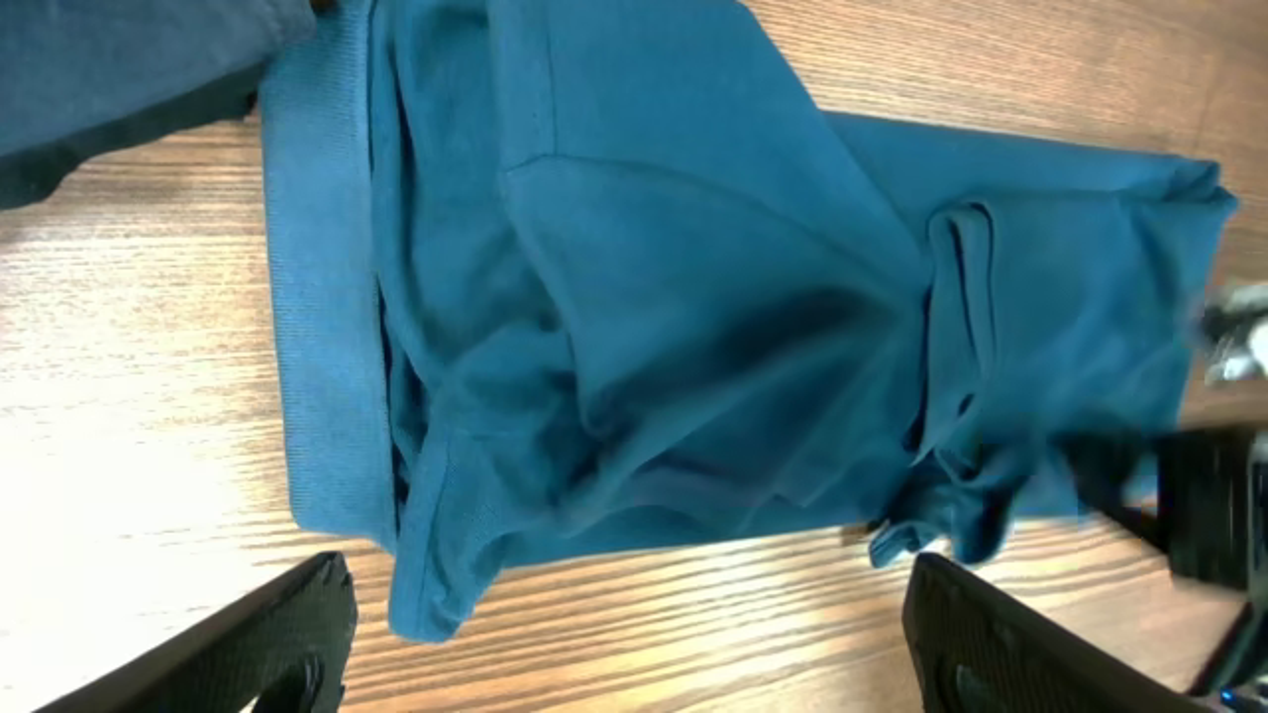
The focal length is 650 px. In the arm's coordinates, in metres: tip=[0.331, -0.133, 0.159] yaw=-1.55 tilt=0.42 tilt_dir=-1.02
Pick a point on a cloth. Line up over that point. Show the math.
Cloth: at (688, 309)
Going straight down, the gripper lands at: (481, 355)
Gap right in the image: about 0.080 m
Gap up in the image: about 0.012 m
Image right, in the arm's axes = (cos(yaw), sin(yaw)) = (cos(-1.55), sin(-1.55)) = (0.021, -1.000)
Image up, in the arm's axes = (-sin(yaw), cos(yaw)) = (1.000, 0.021)
Move = gap right * image right + gap up * image up = 0.080 * (0.021, -1.000) + 0.012 * (1.000, 0.021) = (0.014, -0.080) m
Target = tip + move = (0.331, -0.133) + (0.014, -0.080) = (0.345, -0.213) m
Length of the move = sqrt(0.014^2 + (-0.080)^2) = 0.081 m
Already lined up (within 0.02 m)? 0.081 >= 0.02, so no
